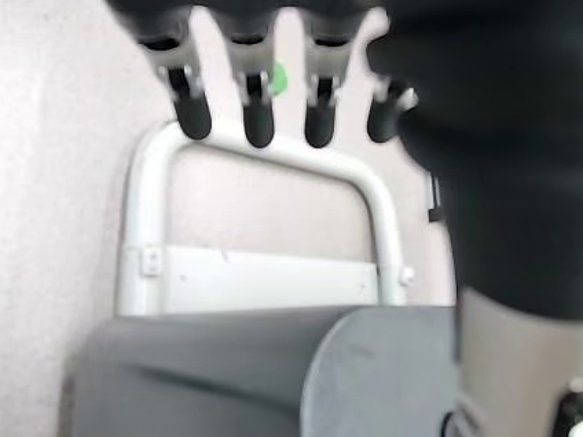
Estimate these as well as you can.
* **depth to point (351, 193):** 90 cm
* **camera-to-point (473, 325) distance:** 8 cm
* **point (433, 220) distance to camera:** 109 cm
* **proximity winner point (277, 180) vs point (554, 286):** point (554, 286)
